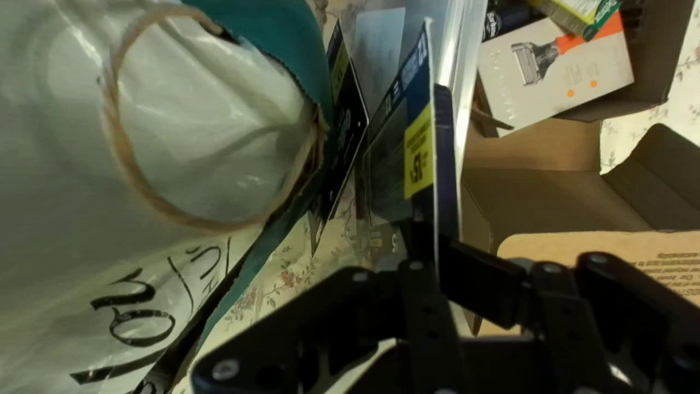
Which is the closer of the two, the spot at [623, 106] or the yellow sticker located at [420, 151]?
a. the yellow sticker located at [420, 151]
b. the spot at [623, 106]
a
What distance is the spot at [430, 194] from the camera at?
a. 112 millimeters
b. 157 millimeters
b
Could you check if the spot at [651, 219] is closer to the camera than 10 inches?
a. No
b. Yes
a
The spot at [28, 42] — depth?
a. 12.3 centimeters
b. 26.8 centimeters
a
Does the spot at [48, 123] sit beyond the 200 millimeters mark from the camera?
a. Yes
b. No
b
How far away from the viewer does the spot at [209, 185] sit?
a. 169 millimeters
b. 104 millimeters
a
